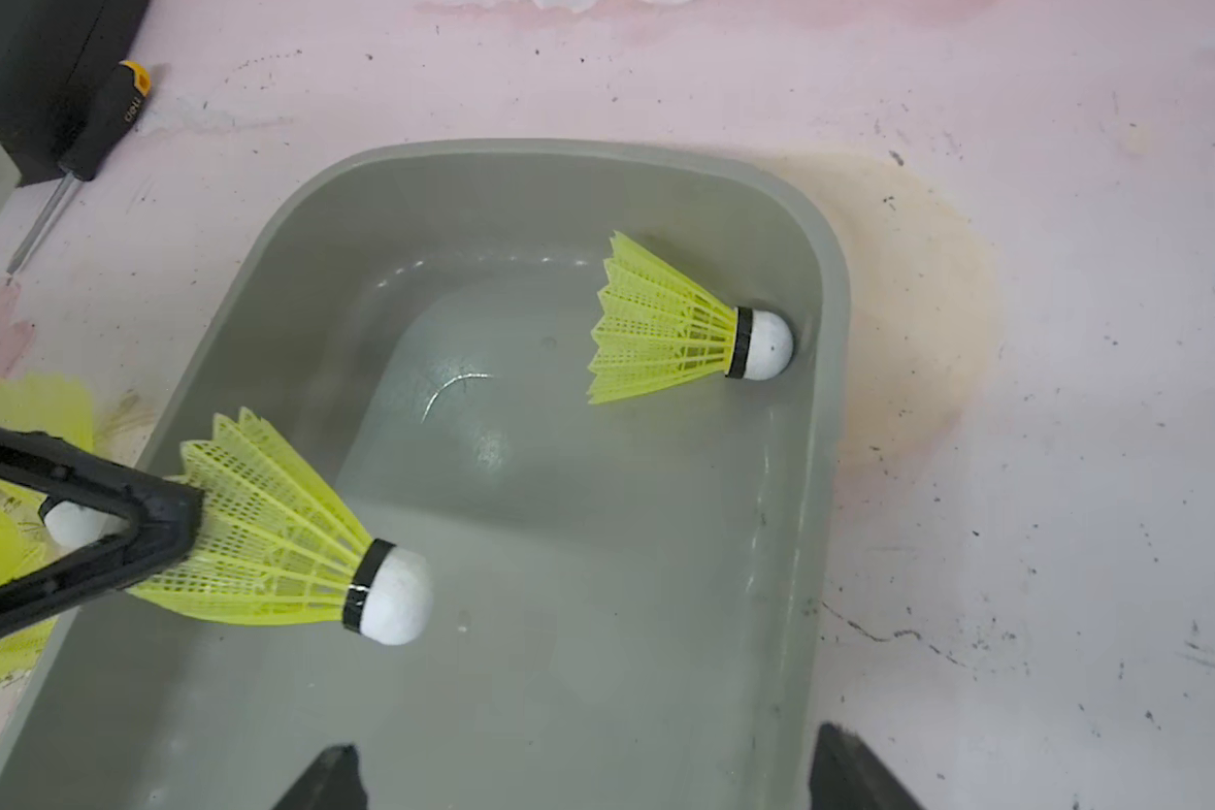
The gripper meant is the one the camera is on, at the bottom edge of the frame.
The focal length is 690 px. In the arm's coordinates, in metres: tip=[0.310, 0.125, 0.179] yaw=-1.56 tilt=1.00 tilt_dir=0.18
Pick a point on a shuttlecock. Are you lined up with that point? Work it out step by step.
Shuttlecock: at (285, 559)
Going straight down, the gripper lands at: (702, 795)
Error right in the picture ≈ -0.102 m
Error up in the picture ≈ 0.052 m
Picture right, in the arm's axes = (cos(yaw), sin(yaw)) = (cos(-1.56), sin(-1.56)) = (0.011, -1.000)
Picture up, in the arm's axes = (-sin(yaw), cos(yaw)) = (1.000, 0.011)
Move = error right × picture right + error up × picture up = -0.102 × (0.011, -1.000) + 0.052 × (1.000, 0.011) = (0.051, 0.103) m
New position = tip + move = (0.310, 0.125) + (0.051, 0.103) = (0.361, 0.228) m
Distance to move = √(0.051² + 0.103²) = 0.115 m
Lined up (within 0.02 m)? 0.115 ≥ 0.02, so no
